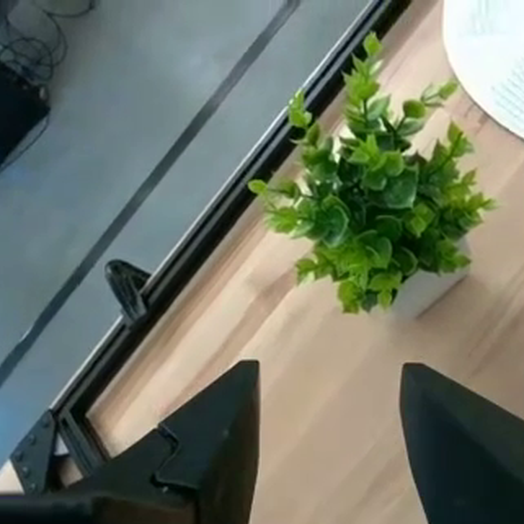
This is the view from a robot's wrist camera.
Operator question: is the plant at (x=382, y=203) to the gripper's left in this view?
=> no
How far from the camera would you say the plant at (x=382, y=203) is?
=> approx. 25.9 cm
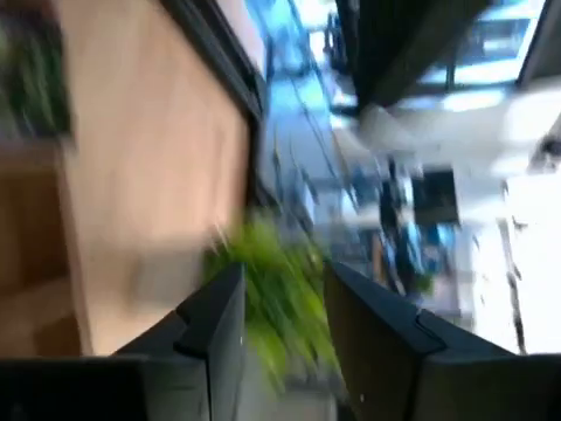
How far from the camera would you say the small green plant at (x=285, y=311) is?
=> approx. 27.1 cm
